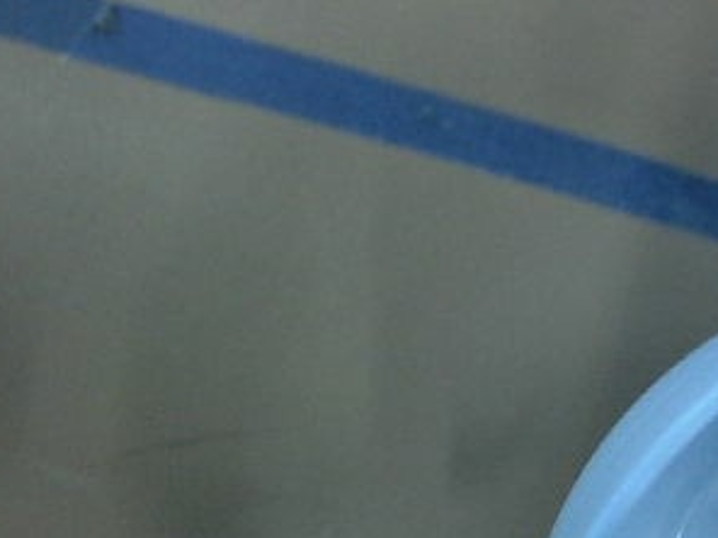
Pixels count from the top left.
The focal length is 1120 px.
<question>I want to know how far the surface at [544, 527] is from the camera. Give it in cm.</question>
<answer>20.5</answer>
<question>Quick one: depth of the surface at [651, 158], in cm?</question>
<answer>19.3</answer>
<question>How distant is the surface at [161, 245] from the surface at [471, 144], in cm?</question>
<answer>5.4</answer>
